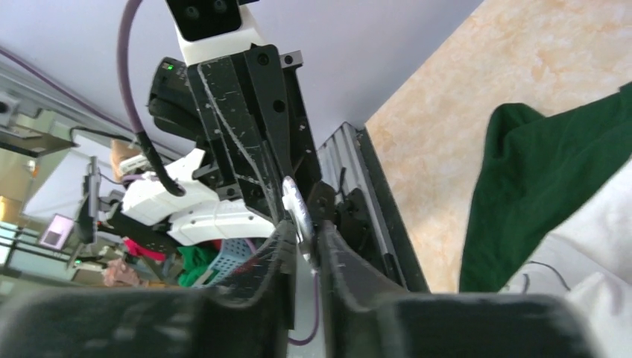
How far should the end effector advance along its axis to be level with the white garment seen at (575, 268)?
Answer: 2.9cm
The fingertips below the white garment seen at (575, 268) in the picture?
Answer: no
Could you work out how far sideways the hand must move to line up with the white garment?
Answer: right by 21.0cm
